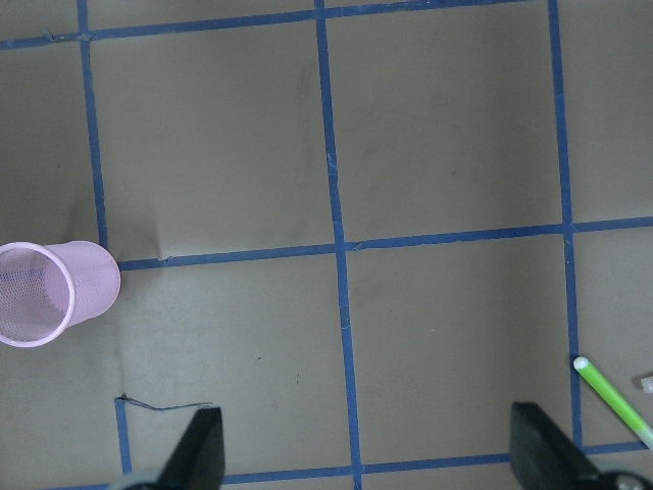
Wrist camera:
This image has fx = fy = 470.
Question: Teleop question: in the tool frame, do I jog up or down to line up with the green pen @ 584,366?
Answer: Move the gripper down.

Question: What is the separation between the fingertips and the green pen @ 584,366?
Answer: It measures 42.0 cm.

